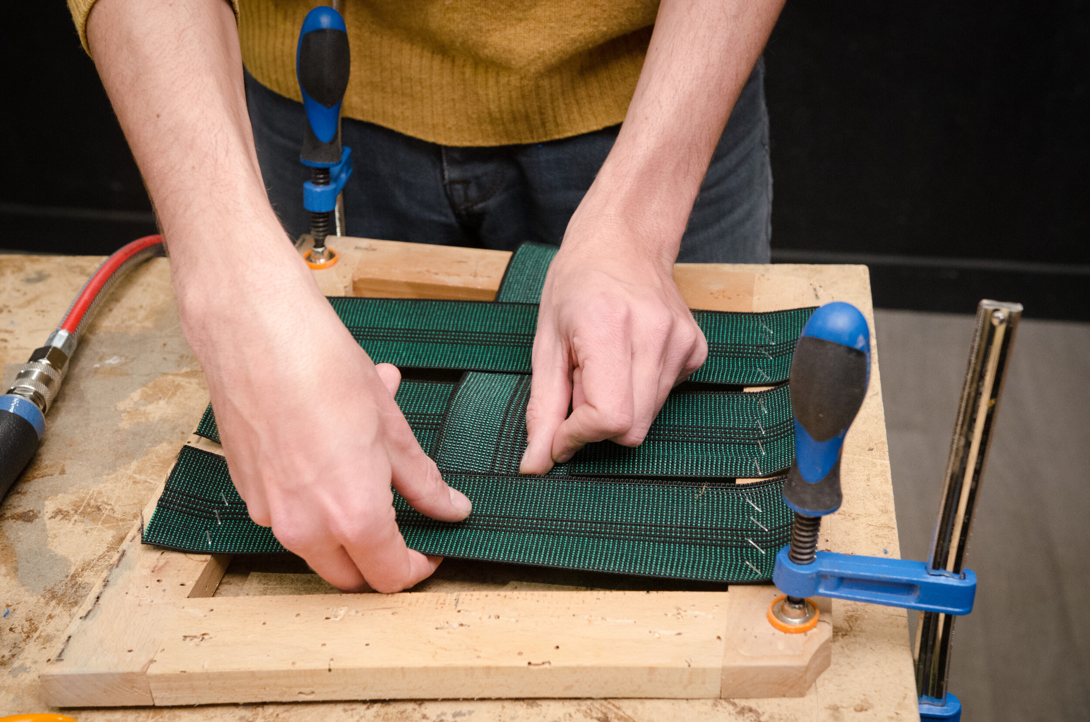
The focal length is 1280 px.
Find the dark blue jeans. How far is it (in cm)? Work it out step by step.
Location: (512, 185)
Opposite edges: (264, 171), (770, 193)
Apparent size = sqrt((770 - 264)^2 + (193 - 171)^2) = 506 px
Physical size ≈ 38.0 cm
Distance from the camera = focal length * physical size / apparent size = 1280 * 38.0 / 506 = 96.1 cm
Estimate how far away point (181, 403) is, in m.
0.81
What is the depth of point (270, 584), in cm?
68.4
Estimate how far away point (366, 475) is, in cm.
60.0
